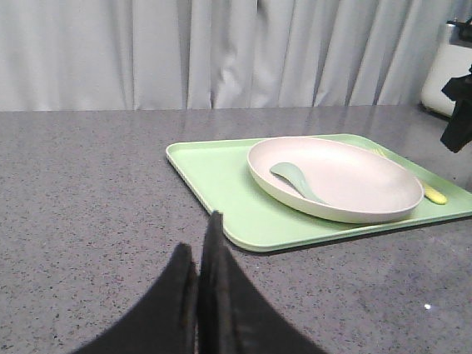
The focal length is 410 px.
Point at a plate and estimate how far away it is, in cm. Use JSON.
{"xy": [364, 187], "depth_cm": 56.9}
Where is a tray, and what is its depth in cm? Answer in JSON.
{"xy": [260, 225], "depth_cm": 45.4}
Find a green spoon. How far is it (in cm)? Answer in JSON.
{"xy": [285, 170], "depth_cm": 55.5}
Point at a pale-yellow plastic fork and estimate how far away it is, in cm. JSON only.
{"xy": [432, 193], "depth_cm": 56.6}
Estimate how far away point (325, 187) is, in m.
0.555
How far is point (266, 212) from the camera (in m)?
0.481
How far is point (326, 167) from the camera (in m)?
0.614
